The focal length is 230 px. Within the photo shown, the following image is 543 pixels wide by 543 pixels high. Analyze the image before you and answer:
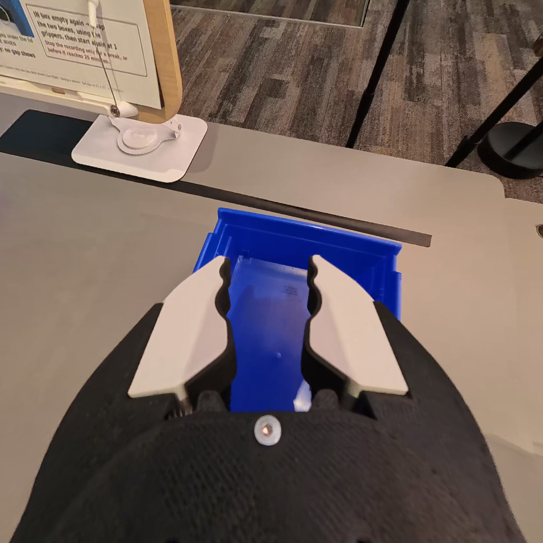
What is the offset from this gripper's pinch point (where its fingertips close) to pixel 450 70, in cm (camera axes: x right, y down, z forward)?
(130.9, -146.0, 152.0)

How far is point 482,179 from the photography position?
1.352 feet

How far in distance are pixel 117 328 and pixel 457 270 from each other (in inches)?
19.98

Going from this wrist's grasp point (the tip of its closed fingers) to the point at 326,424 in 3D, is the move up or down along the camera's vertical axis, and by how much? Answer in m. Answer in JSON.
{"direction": "down", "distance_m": 0.041}

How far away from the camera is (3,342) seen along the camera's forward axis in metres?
0.312

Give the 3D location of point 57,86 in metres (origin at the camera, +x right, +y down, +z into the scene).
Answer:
(-0.265, -0.229, 0.282)

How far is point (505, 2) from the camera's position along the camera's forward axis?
201.7cm

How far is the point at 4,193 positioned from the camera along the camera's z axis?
40.2 centimetres

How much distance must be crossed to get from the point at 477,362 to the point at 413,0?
3249mm

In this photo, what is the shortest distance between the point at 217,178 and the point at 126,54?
0.626ft

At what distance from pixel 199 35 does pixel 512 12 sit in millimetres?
2667

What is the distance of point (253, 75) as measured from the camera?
1678mm

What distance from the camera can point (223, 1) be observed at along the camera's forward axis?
208.5cm

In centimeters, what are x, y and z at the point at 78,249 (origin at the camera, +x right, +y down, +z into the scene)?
(-30.7, -3.6, 36.3)

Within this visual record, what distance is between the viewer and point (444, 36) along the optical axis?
183.3 centimetres

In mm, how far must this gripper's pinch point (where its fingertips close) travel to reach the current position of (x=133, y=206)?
357

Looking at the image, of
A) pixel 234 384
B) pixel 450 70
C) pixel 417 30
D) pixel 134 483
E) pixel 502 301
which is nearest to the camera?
pixel 134 483

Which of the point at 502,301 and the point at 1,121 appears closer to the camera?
the point at 502,301

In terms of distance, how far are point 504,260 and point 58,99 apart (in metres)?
0.656

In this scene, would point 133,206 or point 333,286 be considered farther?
point 133,206

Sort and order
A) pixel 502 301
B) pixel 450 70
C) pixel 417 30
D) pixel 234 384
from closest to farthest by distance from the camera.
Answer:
pixel 234 384 < pixel 502 301 < pixel 450 70 < pixel 417 30

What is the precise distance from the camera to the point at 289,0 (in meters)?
2.079

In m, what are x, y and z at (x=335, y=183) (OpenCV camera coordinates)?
(0.115, -0.157, 0.410)

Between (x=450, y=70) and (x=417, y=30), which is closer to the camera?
(x=450, y=70)

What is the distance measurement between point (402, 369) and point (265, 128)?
1.696 metres

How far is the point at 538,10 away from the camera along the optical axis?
1962 millimetres

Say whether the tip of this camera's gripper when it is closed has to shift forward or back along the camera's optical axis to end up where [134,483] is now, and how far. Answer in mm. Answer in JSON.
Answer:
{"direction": "back", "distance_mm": 103}
